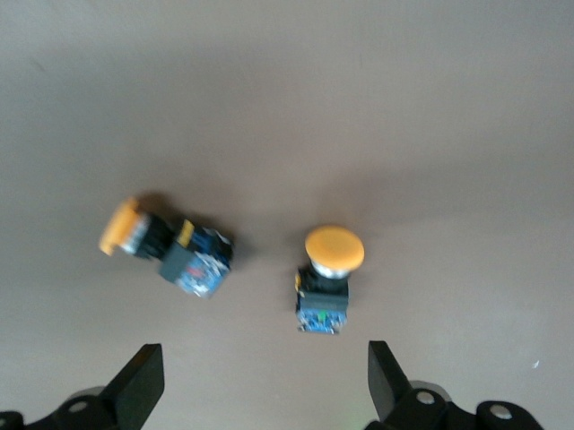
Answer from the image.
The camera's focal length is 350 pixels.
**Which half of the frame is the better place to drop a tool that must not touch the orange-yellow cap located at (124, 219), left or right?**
right

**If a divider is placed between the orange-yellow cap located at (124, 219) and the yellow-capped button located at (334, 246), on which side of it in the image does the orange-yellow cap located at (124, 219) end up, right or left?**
left

